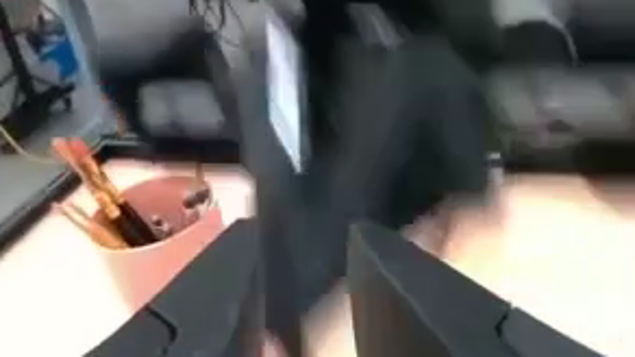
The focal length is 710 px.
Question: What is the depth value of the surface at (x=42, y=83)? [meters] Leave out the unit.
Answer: 3.186

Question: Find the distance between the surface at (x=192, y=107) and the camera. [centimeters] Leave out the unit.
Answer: 24.1

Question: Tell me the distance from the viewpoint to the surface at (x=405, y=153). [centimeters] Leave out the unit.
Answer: 19.0

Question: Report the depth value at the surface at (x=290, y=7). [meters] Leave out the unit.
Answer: 0.210

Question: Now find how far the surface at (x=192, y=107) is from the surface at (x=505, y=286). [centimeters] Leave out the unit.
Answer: 30.7

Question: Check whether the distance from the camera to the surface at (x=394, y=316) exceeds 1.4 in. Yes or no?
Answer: yes

